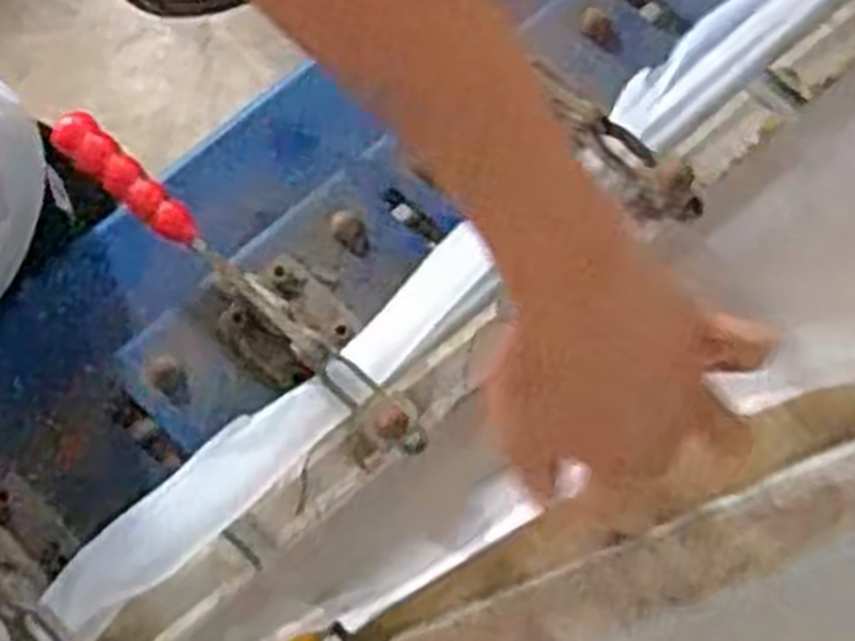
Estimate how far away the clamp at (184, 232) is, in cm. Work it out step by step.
Edges: (57, 122), (422, 448)
Real span ≈ 22.6 cm
Apparent span = √((422 − 57)² + (448 − 122)²) = 489 px
Focal length ≈ 1180 px
Depth = focal length × real span / apparent span = 1180 × 22.6 / 489 = 54.5 cm
